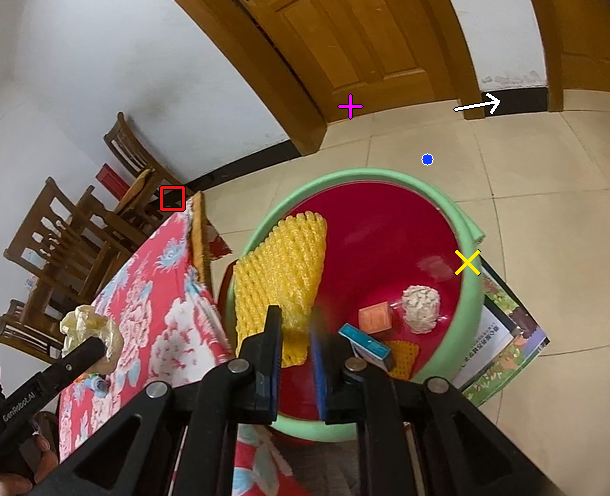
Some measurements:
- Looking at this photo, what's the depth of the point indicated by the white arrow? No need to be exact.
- Depth: 0.79 meters.
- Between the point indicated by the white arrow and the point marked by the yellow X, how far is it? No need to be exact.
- My estimate is 1.16 meters.
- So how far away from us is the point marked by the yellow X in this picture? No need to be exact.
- Approximately 0.15 meters.
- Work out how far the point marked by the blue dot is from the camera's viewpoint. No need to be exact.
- It's about 0.94 meters away.
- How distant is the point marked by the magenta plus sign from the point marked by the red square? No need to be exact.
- About 1.63 meters apart.
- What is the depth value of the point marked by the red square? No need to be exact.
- About 2.08 meters from the camera.
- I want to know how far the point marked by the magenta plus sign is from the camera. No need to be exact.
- Its depth is about 1.32 meters.
